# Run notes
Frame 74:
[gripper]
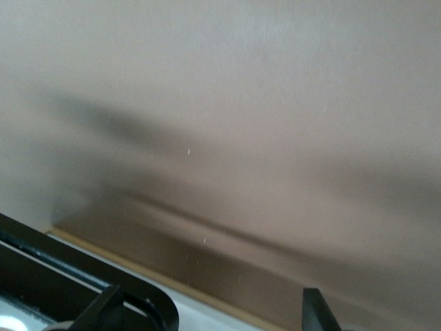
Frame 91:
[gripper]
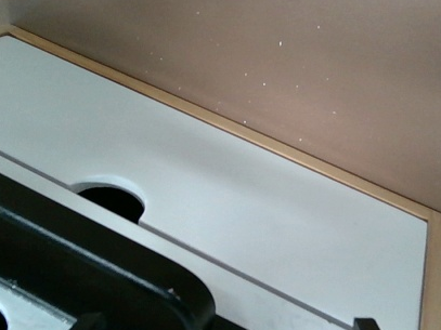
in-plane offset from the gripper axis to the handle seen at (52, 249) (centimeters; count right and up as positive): (-6.6, 3.3)
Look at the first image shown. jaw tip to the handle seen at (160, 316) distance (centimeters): 3.5
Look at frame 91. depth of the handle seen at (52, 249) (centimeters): 15.3
